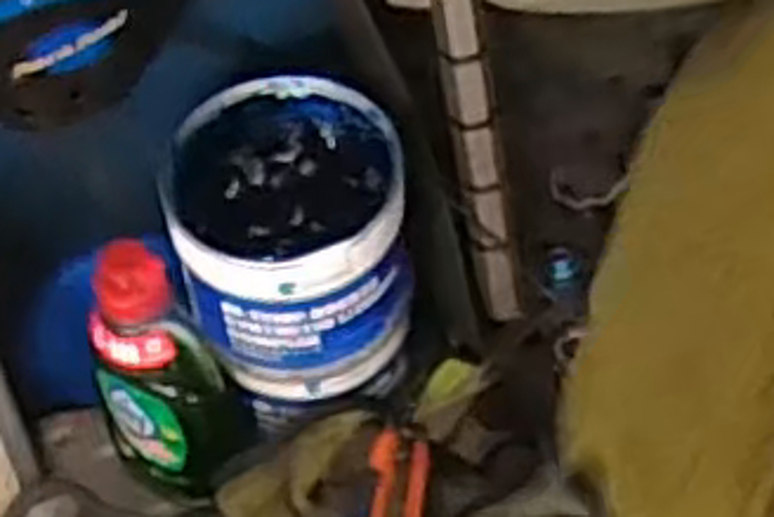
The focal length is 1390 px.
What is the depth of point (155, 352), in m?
0.600
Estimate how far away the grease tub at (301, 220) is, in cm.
61.9
